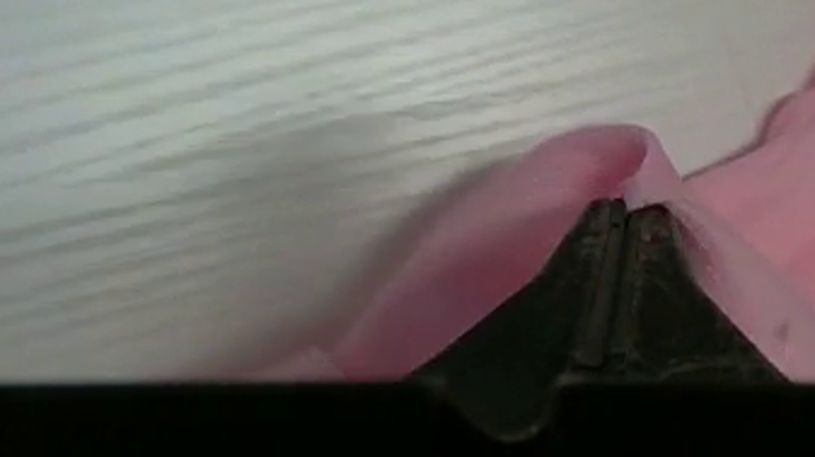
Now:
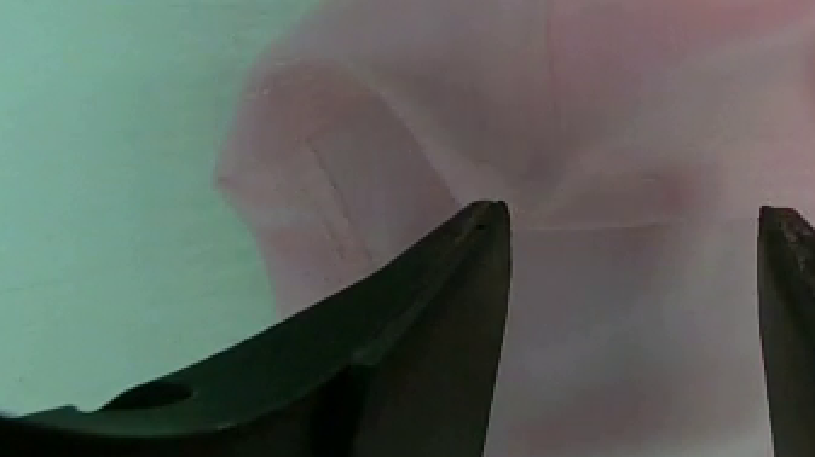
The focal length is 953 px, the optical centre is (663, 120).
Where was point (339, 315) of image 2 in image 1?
on the gripper
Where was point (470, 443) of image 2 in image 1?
on the gripper
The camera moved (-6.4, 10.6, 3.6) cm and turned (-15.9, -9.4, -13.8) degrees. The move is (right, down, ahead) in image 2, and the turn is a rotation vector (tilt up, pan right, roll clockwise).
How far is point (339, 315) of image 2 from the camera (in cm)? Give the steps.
Same point in image 1: it moves with the camera, so can't triangulate
Estimated depth ≈ 9.7 cm
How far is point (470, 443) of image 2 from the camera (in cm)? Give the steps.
Same point in image 1: it moves with the camera, so can't triangulate
Estimated depth ≈ 12.6 cm
